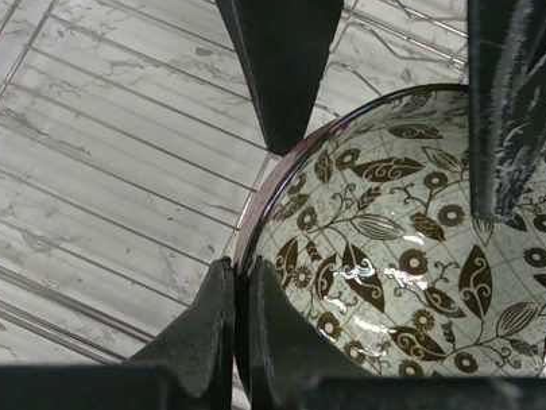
**Question:** Along the viewing direction, how far away is the bowl near x=418, y=232?
**Answer:** In this image, the depth of the bowl near x=418, y=232 is roughly 194 millimeters.

**Question:** Camera-to-point at x=395, y=217 range?
**Answer:** The camera sees the point at x=395, y=217 at a depth of 193 millimeters.

**Question:** Report the point-to-point distance between the point at x=294, y=30 and the bowl near x=418, y=232.
**Answer:** The 3D distance between the point at x=294, y=30 and the bowl near x=418, y=232 comes to 88 millimeters.

**Question:** Is the point at x=58, y=233 or the point at x=487, y=119 the nearer one?
**Answer:** Of the point at x=58, y=233 and the point at x=487, y=119, the one in front from the camera's view is the point at x=487, y=119.

**Question:** Let me check the distance from the point at x=395, y=217 to the point at x=487, y=119.
**Answer:** Between the point at x=395, y=217 and the point at x=487, y=119, the distance is 69 millimeters.

